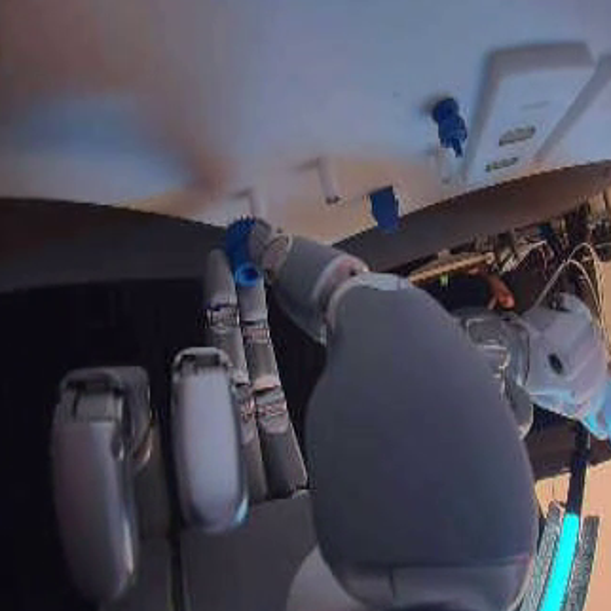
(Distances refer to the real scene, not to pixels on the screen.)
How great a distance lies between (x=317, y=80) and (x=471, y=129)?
0.10 m

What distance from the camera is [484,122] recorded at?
0.10 m

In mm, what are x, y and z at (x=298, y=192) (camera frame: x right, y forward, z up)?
(-4, 162, 59)

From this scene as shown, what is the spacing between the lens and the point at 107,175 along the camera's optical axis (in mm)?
88

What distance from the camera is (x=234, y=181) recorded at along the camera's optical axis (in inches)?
5.13

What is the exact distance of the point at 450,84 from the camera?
89mm

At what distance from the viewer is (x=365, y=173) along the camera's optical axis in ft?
0.52

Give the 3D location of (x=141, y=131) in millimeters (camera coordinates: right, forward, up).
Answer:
(-60, 78, 54)

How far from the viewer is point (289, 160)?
0.420 ft

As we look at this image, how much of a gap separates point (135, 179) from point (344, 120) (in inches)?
3.82

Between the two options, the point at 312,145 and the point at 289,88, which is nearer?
the point at 289,88

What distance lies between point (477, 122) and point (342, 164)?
0.262ft

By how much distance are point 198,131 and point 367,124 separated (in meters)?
0.08

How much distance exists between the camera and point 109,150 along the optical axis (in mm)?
78

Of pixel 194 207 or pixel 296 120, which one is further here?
pixel 194 207

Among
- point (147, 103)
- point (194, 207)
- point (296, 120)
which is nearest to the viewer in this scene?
point (147, 103)

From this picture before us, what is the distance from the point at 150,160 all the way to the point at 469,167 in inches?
7.81

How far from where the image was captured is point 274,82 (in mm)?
80

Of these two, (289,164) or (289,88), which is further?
(289,164)

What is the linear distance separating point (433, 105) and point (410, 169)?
0.06 meters

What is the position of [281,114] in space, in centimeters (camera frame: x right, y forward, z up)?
(-1.0, 9.6, 6.3)

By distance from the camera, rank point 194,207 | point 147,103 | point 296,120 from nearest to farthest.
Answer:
point 147,103 < point 296,120 < point 194,207

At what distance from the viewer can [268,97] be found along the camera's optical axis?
8.6 centimetres
